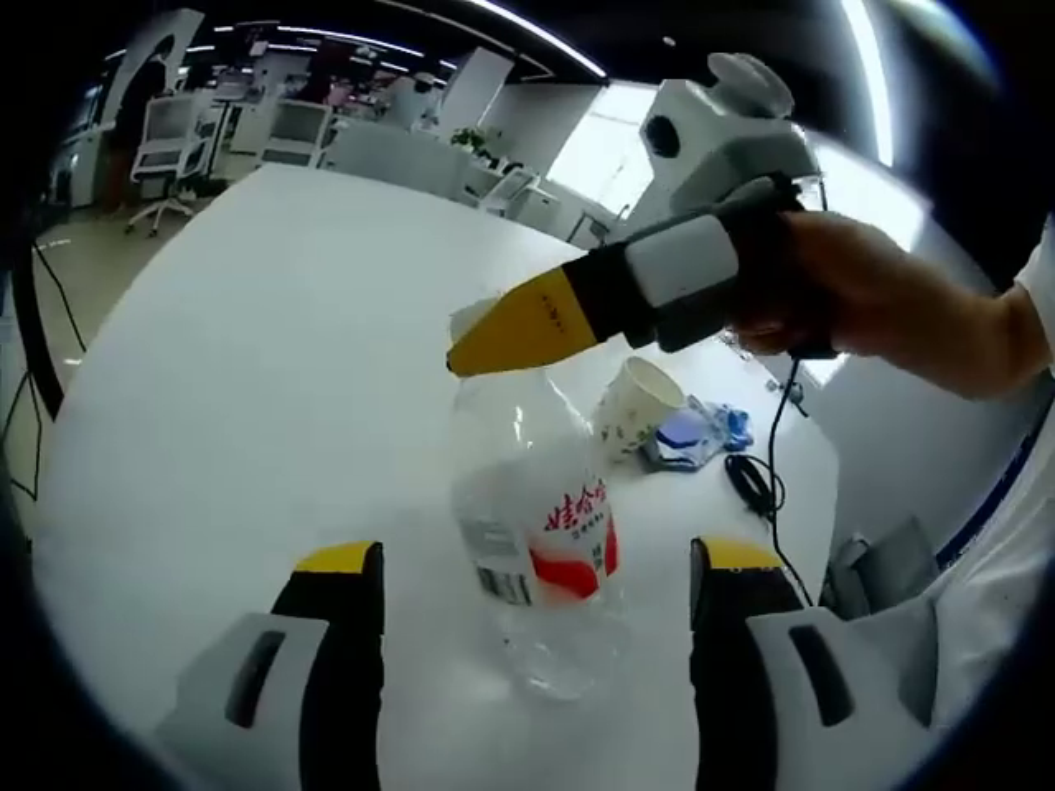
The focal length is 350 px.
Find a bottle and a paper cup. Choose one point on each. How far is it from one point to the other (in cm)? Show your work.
Bottle: at (529, 495), depth ≈ 11.3 cm
Paper cup: at (643, 396), depth ≈ 27.0 cm
Gap in the image plane ≈ 9.3 cm
Depth gap = 27.0 - 11.3 = 15.7 cm
Total distance = √(gap in the image plane² + depth gap²) = √(9.3² + 15.7²) = 18.2 cm
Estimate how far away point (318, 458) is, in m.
0.172
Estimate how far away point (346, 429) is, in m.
0.198
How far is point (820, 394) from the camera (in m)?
1.789
